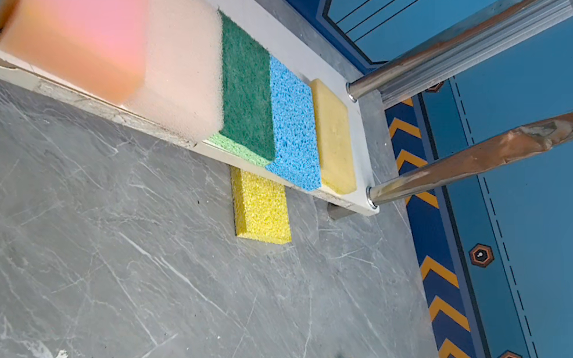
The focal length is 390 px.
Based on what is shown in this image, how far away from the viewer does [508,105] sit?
85.7cm

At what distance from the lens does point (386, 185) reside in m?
0.534

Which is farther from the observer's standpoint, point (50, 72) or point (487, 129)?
point (487, 129)

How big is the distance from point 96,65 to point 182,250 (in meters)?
0.167

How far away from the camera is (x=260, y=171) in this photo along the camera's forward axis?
37.4cm

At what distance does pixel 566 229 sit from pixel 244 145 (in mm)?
696

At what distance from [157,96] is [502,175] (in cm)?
77.5

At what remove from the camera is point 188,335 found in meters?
0.317

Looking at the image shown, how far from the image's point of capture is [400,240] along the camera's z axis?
0.770 m

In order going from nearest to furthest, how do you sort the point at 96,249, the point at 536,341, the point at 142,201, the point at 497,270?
the point at 96,249 → the point at 142,201 → the point at 536,341 → the point at 497,270

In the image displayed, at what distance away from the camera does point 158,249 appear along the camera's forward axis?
1.057 ft

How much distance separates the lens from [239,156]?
34.3cm

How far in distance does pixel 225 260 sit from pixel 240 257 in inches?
0.89

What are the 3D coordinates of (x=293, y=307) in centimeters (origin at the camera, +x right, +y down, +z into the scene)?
(0.6, 13.9, 43.9)

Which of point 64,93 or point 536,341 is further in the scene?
point 536,341

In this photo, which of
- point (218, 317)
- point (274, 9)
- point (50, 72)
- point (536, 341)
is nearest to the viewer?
point (50, 72)

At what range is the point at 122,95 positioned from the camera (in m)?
0.249

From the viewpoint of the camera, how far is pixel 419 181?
50.7 cm

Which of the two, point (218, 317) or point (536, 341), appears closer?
point (218, 317)

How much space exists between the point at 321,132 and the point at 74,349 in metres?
0.308

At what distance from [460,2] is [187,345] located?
2.588 feet

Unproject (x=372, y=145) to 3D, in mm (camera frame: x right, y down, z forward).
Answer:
(171, -60, 816)

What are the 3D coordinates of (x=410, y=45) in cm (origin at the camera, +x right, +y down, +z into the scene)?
(26.8, -27.0, 90.1)
